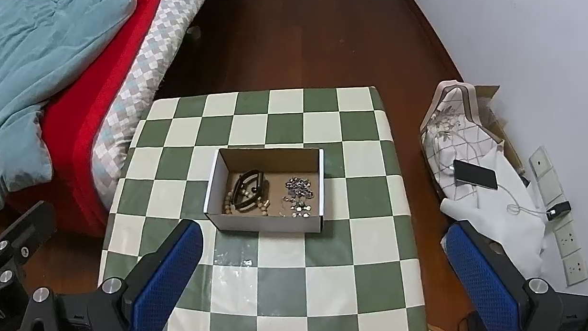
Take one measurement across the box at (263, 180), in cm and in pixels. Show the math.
Actual span ~ 13.7 cm
Endpoints: (263, 148), (263, 231)
Span in the image = 231 - 148 = 83 px
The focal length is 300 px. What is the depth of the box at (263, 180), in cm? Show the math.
Distance from the camera = focal length * actual span / span in the image = 300 * 13.7 / 83 = 49.5 cm
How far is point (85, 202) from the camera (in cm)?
53.6
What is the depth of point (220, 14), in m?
1.729
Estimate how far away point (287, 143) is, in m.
0.570
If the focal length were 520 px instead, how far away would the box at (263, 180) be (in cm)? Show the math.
Distance from the camera = focal length * actual span / span in the image = 520 * 13.7 / 83 = 85.8 cm
